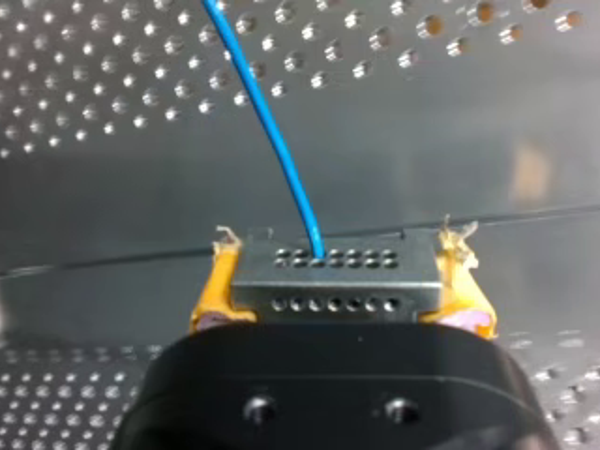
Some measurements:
distance from the grey connector at pixel (332,276) to the spot at pixel (284,344) in centimetres?
approx 3.4 cm
Looking at this photo, what's the depth of the grey connector at pixel (332,276) in centimetres?
About 11.6 cm.
How much distance separates the camera from the perforated table at pixel (79,113) in centimetres?
30.5 cm.
What's the range from the camera to the spot at pixel (284,344) in centimetres?
About 8.4 cm from the camera.
From where the camera sits, does the spot at pixel (188,165) lie nearer than the spot at pixel (509,201)?
No
which one is more distant the spot at pixel (179,400) or the spot at pixel (246,285)
The spot at pixel (246,285) is further.
